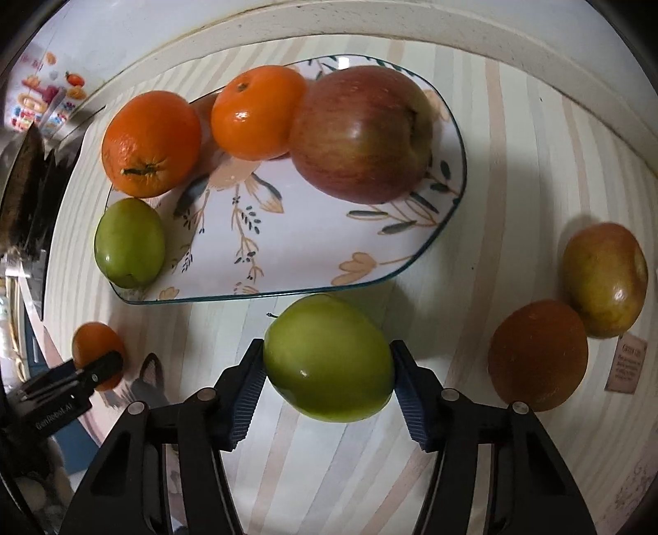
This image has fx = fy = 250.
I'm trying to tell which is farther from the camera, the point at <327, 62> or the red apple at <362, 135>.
The point at <327, 62>, by depth.
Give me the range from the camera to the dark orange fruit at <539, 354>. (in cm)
About 7.0 cm from the camera.
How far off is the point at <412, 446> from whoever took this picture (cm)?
Roughly 11.9 cm from the viewpoint.
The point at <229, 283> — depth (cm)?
The point at <229, 283> sits about 12.9 cm away.
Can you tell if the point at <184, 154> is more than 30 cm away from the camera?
Nope
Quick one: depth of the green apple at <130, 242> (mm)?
I'd say 117 mm.
